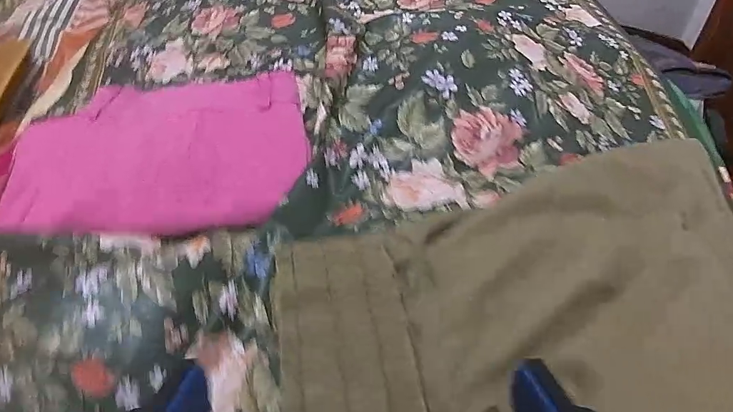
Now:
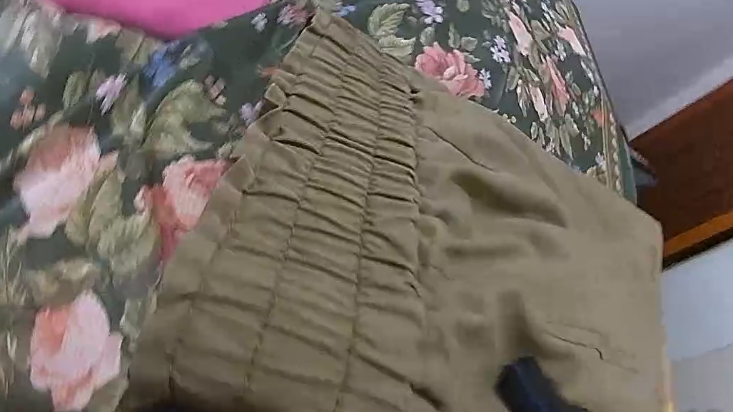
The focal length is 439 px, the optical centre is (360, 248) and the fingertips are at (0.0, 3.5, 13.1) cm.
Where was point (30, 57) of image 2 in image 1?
[155, 297]
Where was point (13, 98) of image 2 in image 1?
[160, 330]
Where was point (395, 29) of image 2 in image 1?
[422, 119]
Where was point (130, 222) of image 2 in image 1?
[283, 389]
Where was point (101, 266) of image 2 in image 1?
out of view
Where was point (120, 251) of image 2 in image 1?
out of view
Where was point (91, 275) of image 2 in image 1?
out of view
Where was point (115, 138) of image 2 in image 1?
[249, 330]
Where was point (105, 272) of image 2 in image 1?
out of view
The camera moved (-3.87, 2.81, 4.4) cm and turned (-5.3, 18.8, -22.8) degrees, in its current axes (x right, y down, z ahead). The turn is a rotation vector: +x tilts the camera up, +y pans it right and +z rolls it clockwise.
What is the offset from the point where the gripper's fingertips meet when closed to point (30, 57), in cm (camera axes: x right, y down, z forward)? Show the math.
Same point in image 1: (155, 297)
Lens distortion: too large to triangulate
Depth ≈ 13.0 cm
Right of the camera ≈ -13.7 cm
Down from the camera ≈ -7.9 cm
Offset = (right, down, depth) - fingertips = (-13.7, -7.9, 13.0) - (0.0, 3.5, 13.1) = (-13.7, -11.4, -0.1) cm
Between the fingers? no
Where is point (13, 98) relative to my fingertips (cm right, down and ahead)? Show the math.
Same point in image 1: (160, 330)
Lens distortion: too large to triangulate
Depth ≈ 12.6 cm
Right of the camera ≈ -13.8 cm
Down from the camera ≈ -6.0 cm
Offset = (right, down, depth) - fingertips = (-13.8, -6.0, 12.6) - (0.0, 3.5, 13.1) = (-13.8, -9.5, -0.5) cm
Between the fingers? no
